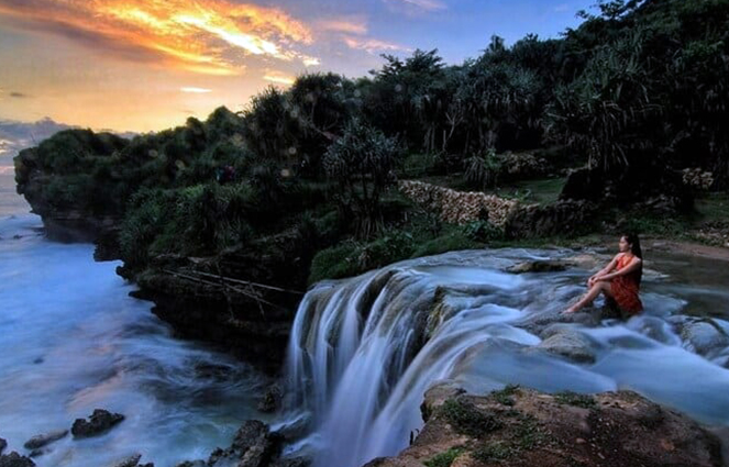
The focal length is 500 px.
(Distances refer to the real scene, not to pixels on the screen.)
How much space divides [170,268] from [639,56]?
24488 mm

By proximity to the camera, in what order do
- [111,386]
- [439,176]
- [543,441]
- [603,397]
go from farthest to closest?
[439,176] > [111,386] > [603,397] > [543,441]

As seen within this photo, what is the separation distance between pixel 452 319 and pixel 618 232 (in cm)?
1037

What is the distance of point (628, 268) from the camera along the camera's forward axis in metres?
8.89

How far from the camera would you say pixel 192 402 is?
16436 millimetres

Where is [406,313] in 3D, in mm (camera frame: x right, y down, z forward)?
(962, 1843, 11432)

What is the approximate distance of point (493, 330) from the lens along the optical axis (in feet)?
28.5

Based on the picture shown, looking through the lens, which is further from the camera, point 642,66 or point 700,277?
point 642,66

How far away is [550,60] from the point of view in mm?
42080

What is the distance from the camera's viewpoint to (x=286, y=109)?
3059 cm

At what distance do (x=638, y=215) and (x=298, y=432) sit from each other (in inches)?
546

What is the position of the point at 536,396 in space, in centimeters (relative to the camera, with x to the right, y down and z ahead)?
(200, 190, 578)

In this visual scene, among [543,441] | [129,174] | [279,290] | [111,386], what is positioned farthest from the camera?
[129,174]

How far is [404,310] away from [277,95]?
22825 mm

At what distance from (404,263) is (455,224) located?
8.39 metres

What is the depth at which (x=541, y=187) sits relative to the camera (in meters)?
25.4

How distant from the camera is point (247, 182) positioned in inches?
1082

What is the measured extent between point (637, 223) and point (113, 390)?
1898 centimetres

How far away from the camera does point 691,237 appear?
15.9m

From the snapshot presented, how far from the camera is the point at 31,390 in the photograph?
17.5m

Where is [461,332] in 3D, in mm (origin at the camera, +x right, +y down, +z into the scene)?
(1730, 1769, 8881)

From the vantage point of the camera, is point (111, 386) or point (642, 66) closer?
point (111, 386)
